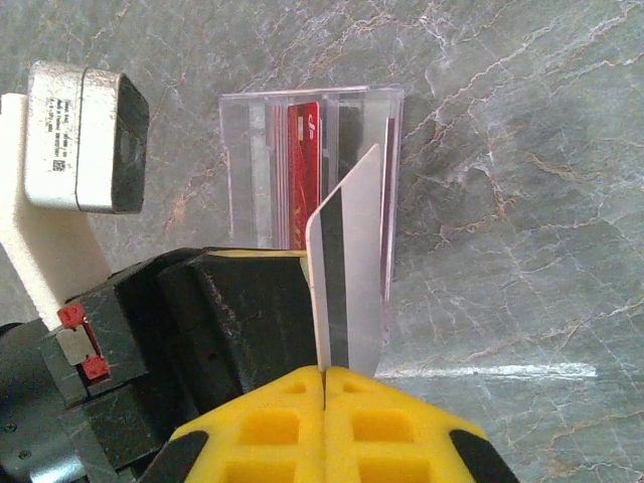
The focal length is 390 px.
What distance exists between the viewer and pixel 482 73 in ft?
0.584

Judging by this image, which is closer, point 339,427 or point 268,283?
point 339,427

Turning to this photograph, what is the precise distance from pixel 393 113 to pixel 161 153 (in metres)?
0.177

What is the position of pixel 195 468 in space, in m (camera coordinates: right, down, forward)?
(-0.018, 0.032, 0.055)

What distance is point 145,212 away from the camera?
311 millimetres

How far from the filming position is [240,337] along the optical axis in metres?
0.124

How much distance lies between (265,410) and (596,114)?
174mm

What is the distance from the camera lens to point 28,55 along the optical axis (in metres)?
0.334

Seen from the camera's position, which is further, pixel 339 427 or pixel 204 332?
pixel 204 332

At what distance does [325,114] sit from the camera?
0.217 meters

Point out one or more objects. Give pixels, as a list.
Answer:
- silver-grey card [352, 273]
- clear slotted rack [247, 171]

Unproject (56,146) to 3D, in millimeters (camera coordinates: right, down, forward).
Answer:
(-77, -26, 112)

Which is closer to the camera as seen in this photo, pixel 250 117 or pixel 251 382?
pixel 251 382

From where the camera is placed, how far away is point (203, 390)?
0.126 meters

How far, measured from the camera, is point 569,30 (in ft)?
0.525

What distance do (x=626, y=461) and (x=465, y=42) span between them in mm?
214

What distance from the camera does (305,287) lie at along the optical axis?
0.130m

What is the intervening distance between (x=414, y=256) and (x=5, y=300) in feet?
1.671
